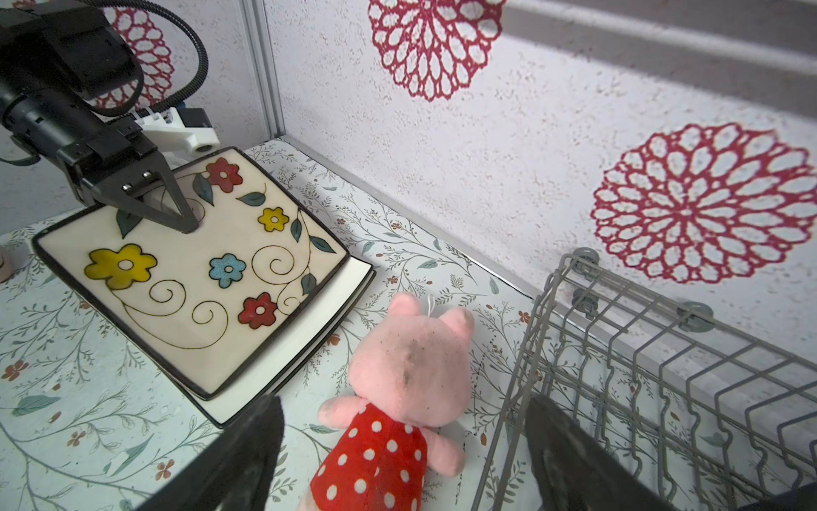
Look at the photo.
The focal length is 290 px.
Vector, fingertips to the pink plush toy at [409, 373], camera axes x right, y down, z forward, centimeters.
(0.5, 4.8, 14.5)
